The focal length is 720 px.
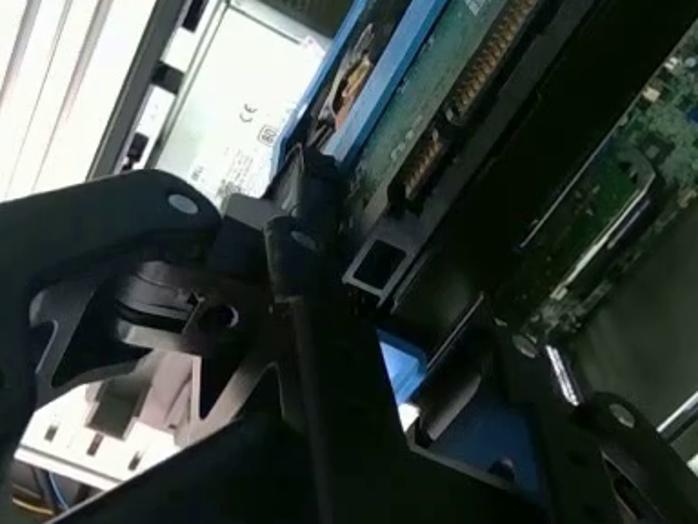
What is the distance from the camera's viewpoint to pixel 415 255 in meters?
0.123

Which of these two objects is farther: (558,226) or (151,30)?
(558,226)

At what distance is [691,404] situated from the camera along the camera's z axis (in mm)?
398

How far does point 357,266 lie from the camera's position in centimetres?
12.3

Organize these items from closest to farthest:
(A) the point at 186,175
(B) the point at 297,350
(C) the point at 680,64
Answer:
1. (B) the point at 297,350
2. (A) the point at 186,175
3. (C) the point at 680,64

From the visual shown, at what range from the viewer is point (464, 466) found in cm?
9.2

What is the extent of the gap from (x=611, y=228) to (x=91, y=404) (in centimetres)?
43.8

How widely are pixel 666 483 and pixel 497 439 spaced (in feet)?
0.084

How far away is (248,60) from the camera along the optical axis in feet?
1.009

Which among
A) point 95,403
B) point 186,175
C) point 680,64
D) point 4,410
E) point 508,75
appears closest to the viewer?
point 4,410

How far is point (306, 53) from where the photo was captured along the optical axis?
307 mm

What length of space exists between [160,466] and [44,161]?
0.484 metres

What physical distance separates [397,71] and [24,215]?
7.8cm

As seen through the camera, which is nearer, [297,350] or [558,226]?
[297,350]

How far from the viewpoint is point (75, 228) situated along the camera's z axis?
9.3 centimetres

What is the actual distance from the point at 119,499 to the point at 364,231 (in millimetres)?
67

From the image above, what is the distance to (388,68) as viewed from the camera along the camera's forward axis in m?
0.146

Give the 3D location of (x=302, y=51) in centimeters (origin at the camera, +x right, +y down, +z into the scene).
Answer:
(-2.0, -8.9, 30.6)

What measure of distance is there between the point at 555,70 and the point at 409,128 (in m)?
0.027

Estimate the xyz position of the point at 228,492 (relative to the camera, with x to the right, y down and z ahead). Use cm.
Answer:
(-1.2, 2.3, 7.2)

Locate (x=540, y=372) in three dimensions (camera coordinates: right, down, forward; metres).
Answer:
(0.031, 0.018, 0.119)

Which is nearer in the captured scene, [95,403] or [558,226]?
[558,226]

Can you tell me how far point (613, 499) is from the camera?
0.296 ft
